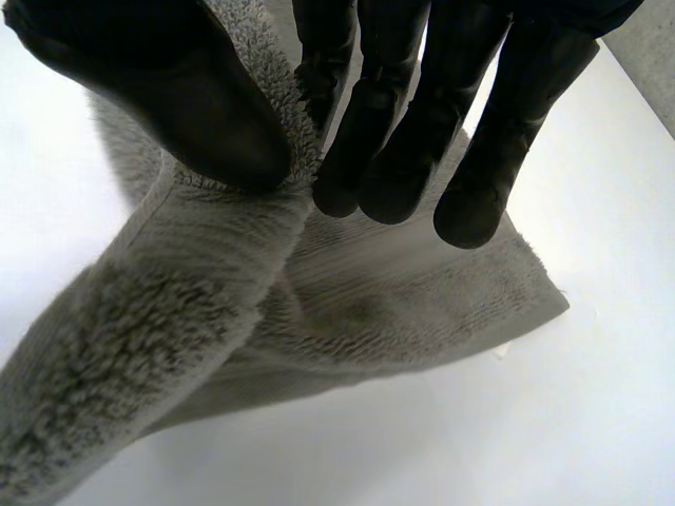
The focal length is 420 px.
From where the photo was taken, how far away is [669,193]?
1.613ft

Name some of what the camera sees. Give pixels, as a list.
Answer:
- towel (212, 317)

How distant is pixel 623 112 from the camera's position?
528 mm

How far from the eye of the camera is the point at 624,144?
0.500 m

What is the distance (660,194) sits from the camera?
0.485 meters

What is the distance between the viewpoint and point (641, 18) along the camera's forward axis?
1.802 feet

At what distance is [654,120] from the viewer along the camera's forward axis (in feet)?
1.799

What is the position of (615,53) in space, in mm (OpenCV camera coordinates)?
(397, -277, 580)

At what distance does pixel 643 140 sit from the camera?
0.518m

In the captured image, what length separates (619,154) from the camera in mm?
487

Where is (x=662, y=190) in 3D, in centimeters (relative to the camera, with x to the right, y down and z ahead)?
(39.1, -7.1, 48.9)
